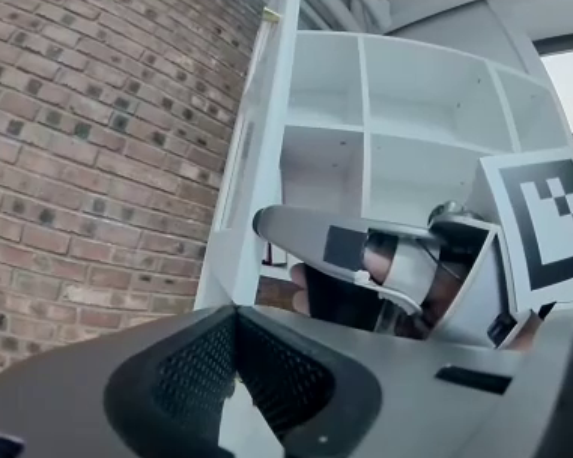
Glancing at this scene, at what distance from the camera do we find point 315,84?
69.9cm

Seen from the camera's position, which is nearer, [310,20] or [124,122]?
[124,122]

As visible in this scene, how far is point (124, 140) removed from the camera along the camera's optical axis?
475mm

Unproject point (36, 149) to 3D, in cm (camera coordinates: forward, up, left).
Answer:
(31.2, 16.7, 57.6)

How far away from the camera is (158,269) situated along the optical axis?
0.584 meters

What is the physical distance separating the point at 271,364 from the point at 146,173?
0.619 meters

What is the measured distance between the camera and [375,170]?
629 millimetres

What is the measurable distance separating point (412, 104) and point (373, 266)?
2.782ft

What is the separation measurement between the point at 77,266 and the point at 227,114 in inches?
26.72

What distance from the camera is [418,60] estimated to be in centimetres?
53.1

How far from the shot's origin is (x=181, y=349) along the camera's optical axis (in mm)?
70

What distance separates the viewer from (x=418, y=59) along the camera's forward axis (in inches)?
20.67

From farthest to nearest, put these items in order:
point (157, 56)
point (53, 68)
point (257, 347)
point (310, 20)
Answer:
point (310, 20), point (157, 56), point (53, 68), point (257, 347)

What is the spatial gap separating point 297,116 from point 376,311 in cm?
73.2

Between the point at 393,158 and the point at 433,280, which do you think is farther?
the point at 393,158

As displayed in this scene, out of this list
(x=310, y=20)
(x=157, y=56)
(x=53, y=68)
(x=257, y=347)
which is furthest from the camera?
(x=310, y=20)

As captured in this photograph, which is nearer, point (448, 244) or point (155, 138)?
point (448, 244)

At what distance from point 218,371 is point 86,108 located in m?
0.666

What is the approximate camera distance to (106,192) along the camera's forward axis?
45.7 cm

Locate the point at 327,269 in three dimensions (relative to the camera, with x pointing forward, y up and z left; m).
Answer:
(0.118, -0.021, -0.021)

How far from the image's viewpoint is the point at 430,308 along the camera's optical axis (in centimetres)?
10.3

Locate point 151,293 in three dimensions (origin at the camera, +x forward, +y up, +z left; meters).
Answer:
(0.571, -0.197, 0.374)

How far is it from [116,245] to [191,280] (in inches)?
10.01
